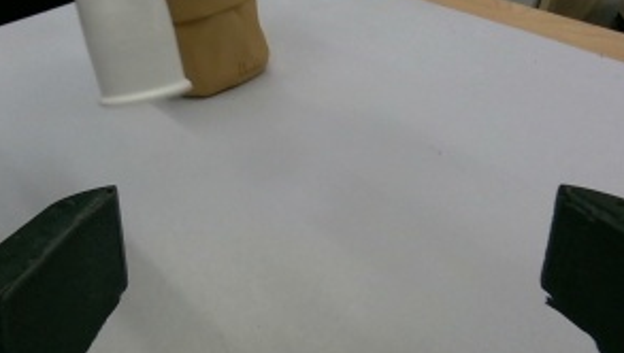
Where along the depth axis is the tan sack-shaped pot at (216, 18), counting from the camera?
280 millimetres
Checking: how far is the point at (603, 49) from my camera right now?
391 millimetres
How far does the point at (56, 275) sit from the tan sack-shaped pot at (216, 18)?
241 millimetres
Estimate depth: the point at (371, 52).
359 millimetres
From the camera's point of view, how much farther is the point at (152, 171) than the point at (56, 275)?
194 millimetres
